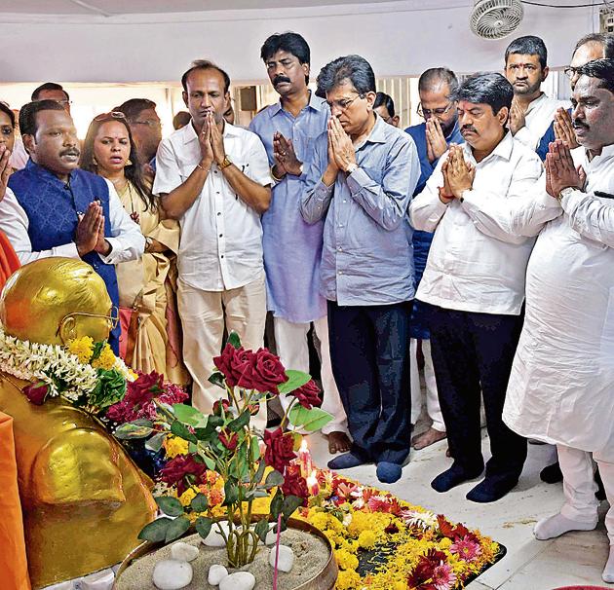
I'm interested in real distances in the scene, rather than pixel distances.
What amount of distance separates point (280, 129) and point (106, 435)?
233cm

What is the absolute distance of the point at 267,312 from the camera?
4.24 m

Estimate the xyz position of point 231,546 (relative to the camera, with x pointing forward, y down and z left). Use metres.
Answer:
(1.81, 0.56, 0.17)

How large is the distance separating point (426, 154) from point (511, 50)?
668 millimetres

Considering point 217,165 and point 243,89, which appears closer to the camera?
point 217,165

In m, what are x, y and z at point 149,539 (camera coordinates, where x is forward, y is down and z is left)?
(1.72, 0.51, 0.33)

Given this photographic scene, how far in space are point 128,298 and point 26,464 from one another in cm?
189

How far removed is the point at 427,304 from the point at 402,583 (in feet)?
4.38

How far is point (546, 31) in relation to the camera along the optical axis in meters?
4.62

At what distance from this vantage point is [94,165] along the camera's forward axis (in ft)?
12.8

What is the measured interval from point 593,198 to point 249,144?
1806 millimetres

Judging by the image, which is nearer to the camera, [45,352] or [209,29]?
[45,352]

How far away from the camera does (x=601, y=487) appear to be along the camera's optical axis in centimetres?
346

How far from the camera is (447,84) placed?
13.4 ft

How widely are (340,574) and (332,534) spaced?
1.13ft

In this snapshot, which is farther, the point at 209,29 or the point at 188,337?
the point at 209,29

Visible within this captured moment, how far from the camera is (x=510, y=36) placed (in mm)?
4664

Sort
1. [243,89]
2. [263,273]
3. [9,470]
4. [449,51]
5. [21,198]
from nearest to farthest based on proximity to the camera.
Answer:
[9,470] → [21,198] → [263,273] → [449,51] → [243,89]

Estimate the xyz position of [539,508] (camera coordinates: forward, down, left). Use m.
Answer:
(3.38, 0.88, -0.96)

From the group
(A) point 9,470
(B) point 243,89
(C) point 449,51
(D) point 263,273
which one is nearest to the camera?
(A) point 9,470

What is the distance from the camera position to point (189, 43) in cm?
494

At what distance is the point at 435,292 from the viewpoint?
11.4 feet

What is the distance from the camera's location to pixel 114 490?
2035 millimetres
